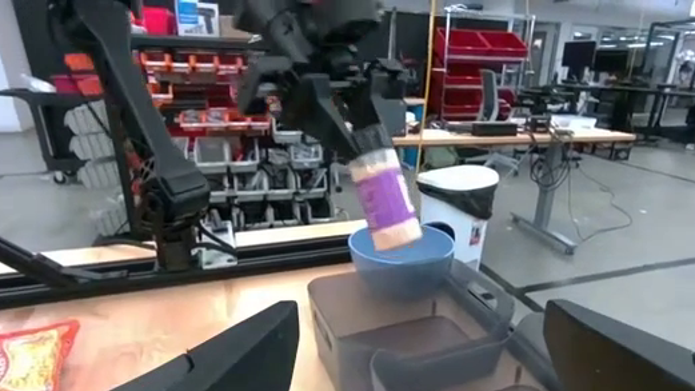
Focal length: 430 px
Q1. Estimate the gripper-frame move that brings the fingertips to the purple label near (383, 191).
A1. Left by 0.7 cm, down by 3.7 cm and forward by 28.0 cm

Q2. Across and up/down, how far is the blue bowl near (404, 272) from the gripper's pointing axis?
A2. Right by 2.1 cm and down by 17.0 cm

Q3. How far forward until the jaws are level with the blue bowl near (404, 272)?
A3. Roughly 39.6 cm

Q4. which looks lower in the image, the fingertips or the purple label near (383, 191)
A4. The fingertips

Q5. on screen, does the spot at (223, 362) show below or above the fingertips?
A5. Below

